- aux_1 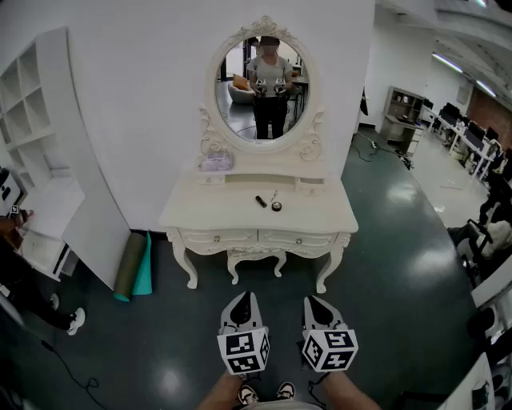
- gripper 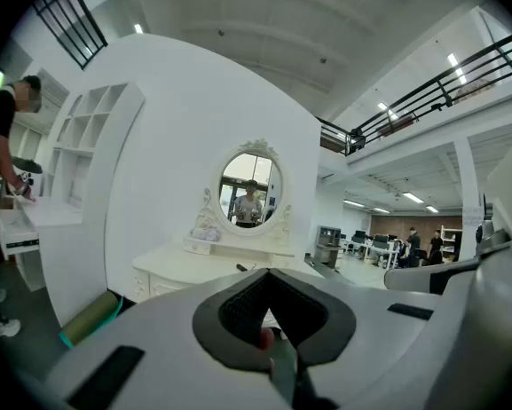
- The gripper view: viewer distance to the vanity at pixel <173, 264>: 55 cm
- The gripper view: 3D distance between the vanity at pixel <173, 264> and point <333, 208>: 474 cm
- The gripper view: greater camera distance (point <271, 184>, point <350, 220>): Point <350, 220>
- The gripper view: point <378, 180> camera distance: 293 cm
